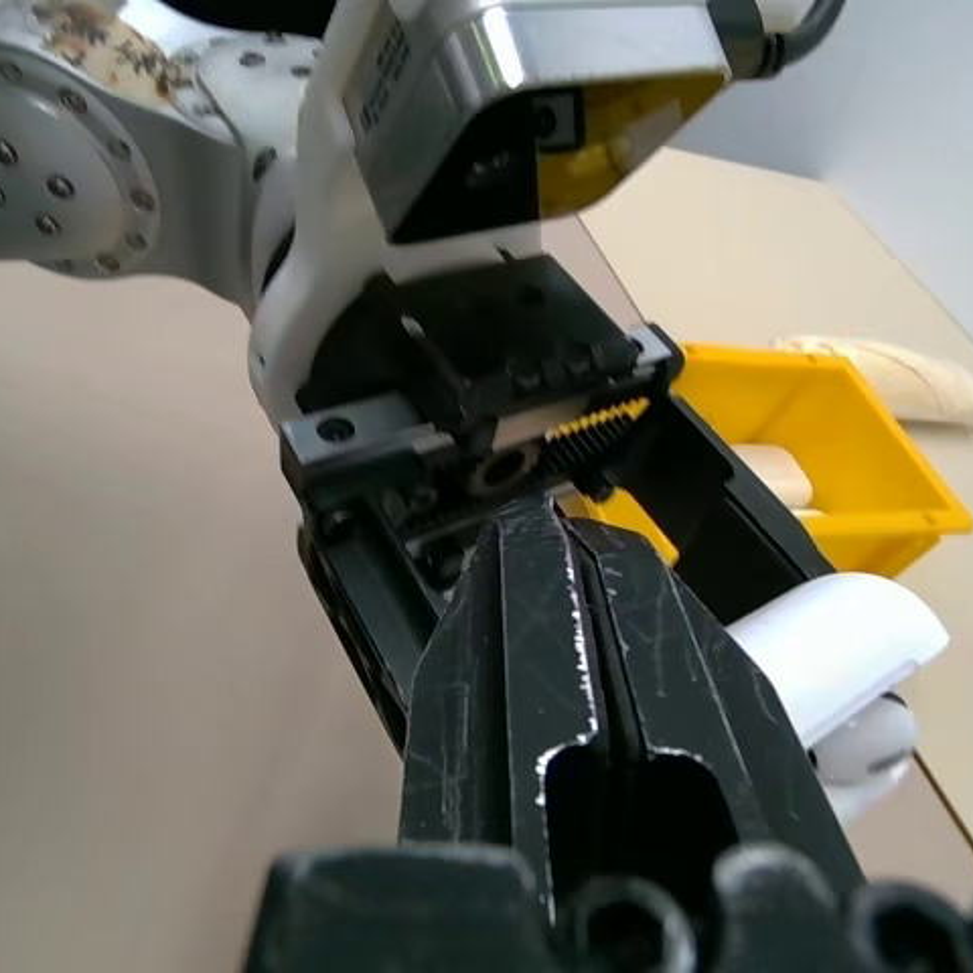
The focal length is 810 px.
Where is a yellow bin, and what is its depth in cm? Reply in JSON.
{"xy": [807, 420], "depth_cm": 43.6}
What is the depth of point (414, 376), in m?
0.141
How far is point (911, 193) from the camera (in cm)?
72.7
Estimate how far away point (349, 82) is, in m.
0.115
